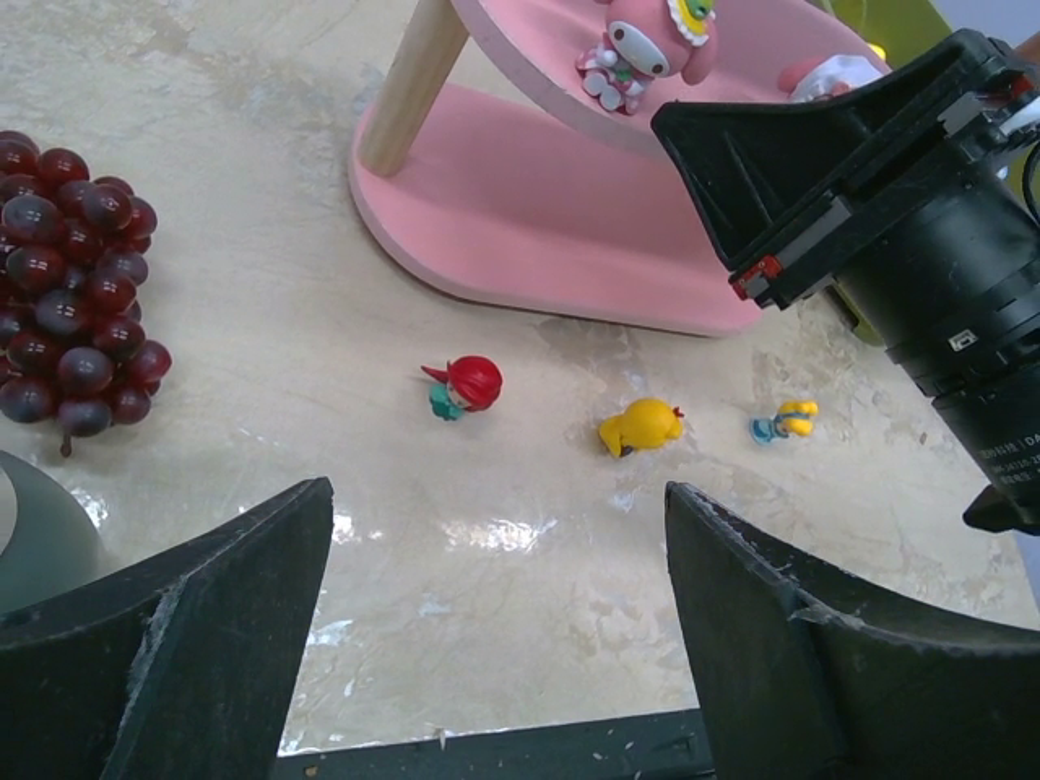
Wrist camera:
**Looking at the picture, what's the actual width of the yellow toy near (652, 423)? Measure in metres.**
0.032 m

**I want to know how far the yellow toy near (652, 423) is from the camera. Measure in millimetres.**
427 mm

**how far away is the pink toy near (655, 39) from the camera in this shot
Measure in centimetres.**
25.0 cm

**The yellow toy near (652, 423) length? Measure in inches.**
2.2 in

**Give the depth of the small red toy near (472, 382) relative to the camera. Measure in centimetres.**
37.6 cm

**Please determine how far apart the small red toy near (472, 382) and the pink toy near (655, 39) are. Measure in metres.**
0.202 m

